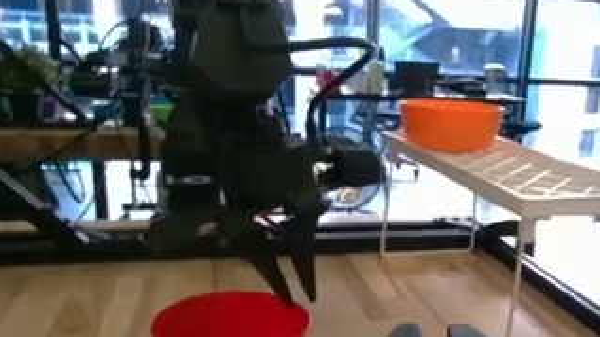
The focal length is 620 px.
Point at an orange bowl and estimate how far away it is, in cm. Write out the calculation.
Location: (453, 125)
Endpoints: (405, 125), (498, 125)
Size in pixels = 498 - 405 = 93 px
Actual size ≈ 9.9 cm
Distance = focal length × actual size / size in pixels = 620 × 9.9 / 93 = 66.0 cm
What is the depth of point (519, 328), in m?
0.593
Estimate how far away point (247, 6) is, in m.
0.396
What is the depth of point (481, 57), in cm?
413.2
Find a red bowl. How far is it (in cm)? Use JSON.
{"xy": [229, 334], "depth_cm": 50.9}
